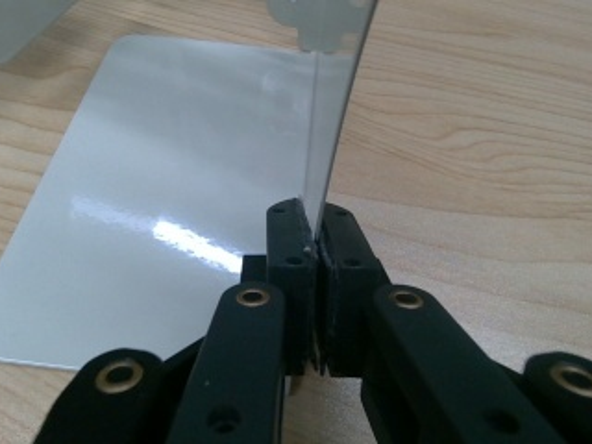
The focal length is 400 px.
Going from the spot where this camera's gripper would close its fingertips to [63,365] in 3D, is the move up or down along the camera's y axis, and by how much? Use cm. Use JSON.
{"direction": "down", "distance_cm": 2.8}

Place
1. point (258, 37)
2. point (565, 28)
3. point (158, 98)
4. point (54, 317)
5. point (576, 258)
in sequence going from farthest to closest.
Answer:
point (565, 28) > point (258, 37) > point (158, 98) > point (576, 258) > point (54, 317)

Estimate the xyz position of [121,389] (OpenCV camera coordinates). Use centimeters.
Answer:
(-2.4, 2.3, 5.3)

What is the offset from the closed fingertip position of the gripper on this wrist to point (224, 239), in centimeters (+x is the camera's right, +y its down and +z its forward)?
(-2.4, -0.3, 0.8)

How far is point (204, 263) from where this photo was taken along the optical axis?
11.6 centimetres

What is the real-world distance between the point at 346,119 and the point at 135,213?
0.274 feet

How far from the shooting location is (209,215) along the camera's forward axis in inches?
4.90

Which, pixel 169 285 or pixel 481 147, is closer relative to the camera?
pixel 169 285

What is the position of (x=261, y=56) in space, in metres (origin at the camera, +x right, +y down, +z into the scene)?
(-0.015, -0.070, 0.168)

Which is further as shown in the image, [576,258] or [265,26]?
[265,26]

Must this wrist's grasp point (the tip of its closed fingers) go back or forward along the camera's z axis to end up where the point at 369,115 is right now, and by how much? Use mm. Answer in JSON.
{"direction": "forward", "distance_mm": 42}

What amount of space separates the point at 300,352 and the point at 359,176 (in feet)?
0.250

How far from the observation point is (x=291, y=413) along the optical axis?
97 mm

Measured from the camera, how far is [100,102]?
0.147 metres

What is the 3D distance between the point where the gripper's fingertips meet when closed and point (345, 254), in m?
0.033

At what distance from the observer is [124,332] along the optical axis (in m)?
0.104

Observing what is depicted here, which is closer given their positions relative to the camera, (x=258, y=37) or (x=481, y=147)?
(x=481, y=147)

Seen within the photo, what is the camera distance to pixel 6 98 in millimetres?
146

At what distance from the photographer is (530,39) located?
190 millimetres

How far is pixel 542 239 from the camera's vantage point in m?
0.131

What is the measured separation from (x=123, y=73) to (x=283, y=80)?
0.212 ft

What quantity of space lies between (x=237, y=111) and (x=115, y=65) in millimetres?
58

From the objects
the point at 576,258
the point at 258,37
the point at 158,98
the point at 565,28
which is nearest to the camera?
the point at 576,258

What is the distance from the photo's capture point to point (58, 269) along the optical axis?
0.111 m

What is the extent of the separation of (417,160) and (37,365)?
0.132 metres

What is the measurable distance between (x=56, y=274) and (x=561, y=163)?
17.2 cm

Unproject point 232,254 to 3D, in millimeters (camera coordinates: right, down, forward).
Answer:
(-19, 10, 118)
